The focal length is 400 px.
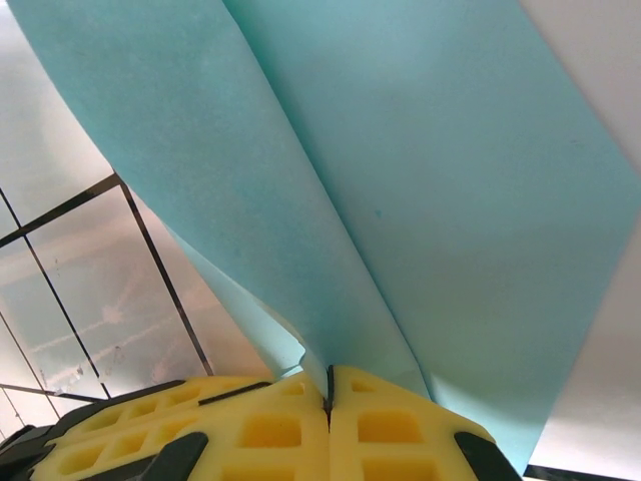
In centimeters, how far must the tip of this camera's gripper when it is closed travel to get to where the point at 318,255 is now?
3.2

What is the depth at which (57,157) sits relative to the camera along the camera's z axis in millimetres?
150

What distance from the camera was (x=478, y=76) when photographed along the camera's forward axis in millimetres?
67

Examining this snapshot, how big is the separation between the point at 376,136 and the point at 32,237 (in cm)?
18.6

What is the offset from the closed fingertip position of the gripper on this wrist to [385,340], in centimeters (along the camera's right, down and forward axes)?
(1.3, -1.2, 0.2)

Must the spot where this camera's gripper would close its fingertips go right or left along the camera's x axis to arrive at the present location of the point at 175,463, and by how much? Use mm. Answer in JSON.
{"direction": "left", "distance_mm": 23}

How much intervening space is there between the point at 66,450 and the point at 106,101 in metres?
0.09

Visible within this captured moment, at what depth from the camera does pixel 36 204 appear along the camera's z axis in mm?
173

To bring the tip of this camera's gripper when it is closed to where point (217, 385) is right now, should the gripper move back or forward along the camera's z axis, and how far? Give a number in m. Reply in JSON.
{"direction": "forward", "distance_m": 0.031}

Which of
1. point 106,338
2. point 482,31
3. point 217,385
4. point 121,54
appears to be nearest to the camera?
point 482,31

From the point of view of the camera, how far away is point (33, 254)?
0.20 meters

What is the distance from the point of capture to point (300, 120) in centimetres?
8.9

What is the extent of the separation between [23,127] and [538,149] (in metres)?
0.18

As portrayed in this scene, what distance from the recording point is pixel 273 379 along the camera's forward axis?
12.7 centimetres

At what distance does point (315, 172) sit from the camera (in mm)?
92

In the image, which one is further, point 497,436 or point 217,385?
point 217,385

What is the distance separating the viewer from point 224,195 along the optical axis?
0.09 meters

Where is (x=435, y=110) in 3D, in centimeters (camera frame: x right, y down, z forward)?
(2.1, -2.5, 7.3)

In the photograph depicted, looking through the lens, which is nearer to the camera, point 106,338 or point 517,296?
point 517,296

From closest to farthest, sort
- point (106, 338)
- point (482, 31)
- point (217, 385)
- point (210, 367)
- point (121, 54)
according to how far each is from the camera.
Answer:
point (482, 31)
point (121, 54)
point (217, 385)
point (210, 367)
point (106, 338)

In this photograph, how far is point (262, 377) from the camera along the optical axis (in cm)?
13.2

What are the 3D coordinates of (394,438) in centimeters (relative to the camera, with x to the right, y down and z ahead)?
(1.4, 3.6, 7.2)

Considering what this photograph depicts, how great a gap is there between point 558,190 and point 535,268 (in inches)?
0.59

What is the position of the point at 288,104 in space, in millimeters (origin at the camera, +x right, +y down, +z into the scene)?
(-7, -31, 89)

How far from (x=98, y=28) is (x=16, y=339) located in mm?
259

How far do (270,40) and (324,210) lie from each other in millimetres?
39
